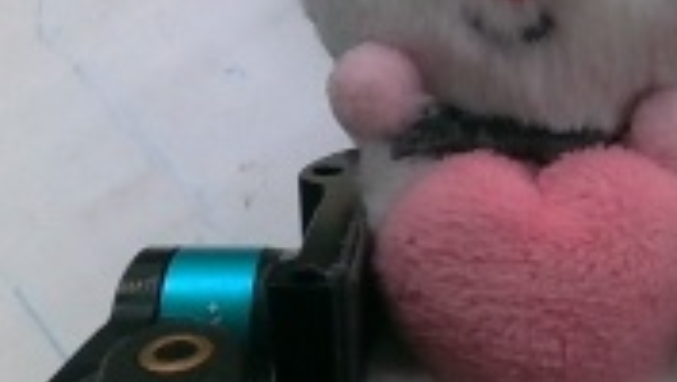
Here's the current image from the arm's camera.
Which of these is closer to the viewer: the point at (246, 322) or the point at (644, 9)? the point at (644, 9)
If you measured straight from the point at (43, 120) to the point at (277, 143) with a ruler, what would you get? 75 millimetres
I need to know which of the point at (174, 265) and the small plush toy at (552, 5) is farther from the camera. the point at (174, 265)
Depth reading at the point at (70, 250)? 251 millimetres
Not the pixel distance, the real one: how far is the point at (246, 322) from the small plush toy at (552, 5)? 45 millimetres
